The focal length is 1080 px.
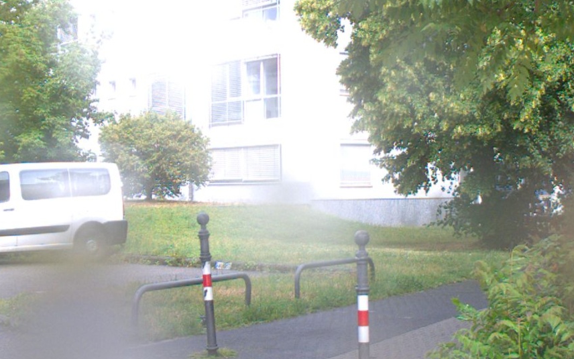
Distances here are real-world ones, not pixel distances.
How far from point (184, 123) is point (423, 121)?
1727 cm

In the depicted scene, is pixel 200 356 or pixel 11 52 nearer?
pixel 200 356

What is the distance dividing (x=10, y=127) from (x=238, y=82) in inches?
505

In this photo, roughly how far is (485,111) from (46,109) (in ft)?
42.4

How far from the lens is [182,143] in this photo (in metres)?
37.5

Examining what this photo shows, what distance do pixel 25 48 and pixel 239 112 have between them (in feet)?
44.6

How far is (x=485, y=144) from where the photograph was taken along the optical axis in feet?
67.9

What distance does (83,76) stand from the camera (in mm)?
28472

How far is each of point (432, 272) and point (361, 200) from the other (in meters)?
22.2

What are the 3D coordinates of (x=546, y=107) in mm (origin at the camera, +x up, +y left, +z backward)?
(1331, -5018, -20940)

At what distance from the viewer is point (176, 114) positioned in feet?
127

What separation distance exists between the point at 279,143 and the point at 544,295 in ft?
106

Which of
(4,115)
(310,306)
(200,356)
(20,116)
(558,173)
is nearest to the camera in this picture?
(200,356)

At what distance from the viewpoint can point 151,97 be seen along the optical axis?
4537cm

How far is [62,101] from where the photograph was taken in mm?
28753

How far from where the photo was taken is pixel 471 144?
20.6 m

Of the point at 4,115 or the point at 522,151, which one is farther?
the point at 4,115

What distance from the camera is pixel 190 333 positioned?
993 centimetres

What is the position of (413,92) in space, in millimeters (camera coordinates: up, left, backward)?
(1623, -2481, -21252)

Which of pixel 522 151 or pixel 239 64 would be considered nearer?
pixel 522 151

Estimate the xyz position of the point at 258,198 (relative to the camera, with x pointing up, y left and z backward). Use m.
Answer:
(-0.66, 1.04, -39.72)

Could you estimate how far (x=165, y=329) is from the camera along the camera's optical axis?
9.90 m

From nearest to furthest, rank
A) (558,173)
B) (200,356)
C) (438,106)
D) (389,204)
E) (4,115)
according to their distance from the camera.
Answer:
1. (200,356)
2. (438,106)
3. (558,173)
4. (4,115)
5. (389,204)
